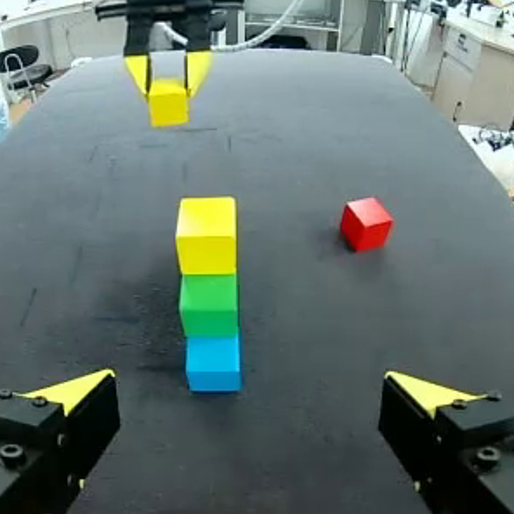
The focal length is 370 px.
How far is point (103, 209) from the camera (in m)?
0.332
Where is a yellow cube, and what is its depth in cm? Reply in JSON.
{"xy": [205, 219], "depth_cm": 19.4}
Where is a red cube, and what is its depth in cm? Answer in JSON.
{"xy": [367, 223], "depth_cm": 27.9}
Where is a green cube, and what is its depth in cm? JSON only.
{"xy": [209, 297], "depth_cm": 19.5}
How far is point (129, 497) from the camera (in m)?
0.164
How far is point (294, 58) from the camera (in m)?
0.647
